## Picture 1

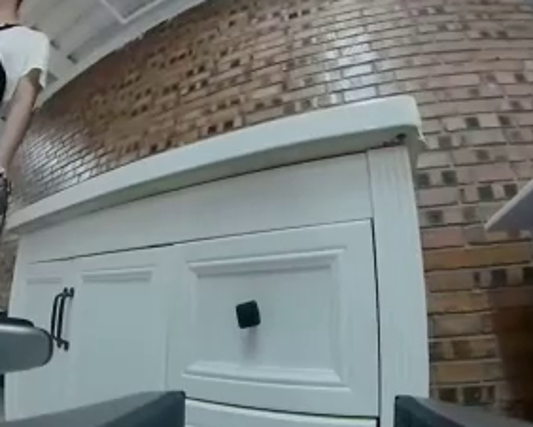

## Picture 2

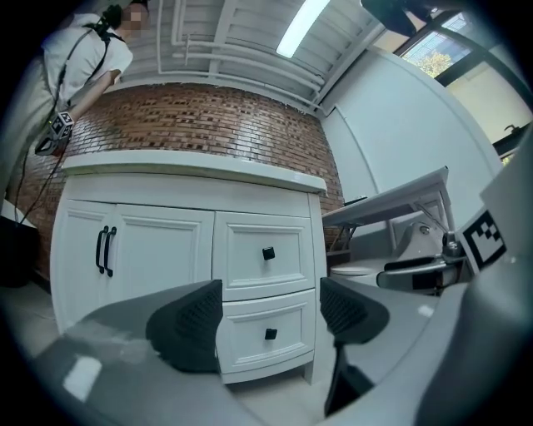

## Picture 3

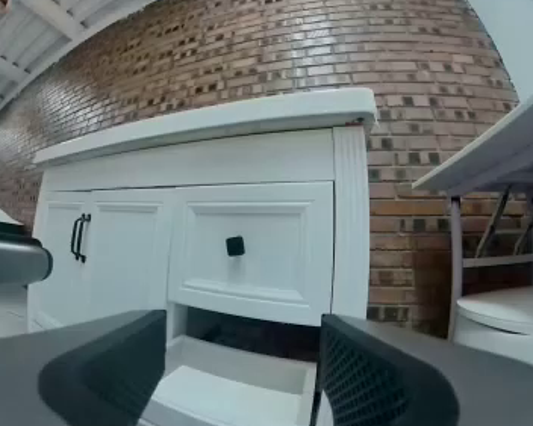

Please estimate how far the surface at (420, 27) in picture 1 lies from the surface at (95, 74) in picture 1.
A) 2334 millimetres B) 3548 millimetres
A
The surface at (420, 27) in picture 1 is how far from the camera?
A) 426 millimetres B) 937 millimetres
B
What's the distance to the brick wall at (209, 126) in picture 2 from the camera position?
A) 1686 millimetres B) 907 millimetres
B
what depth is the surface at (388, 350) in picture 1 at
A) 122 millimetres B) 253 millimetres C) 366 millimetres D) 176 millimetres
B
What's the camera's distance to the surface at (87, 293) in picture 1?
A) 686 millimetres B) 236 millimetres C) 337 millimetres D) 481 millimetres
D
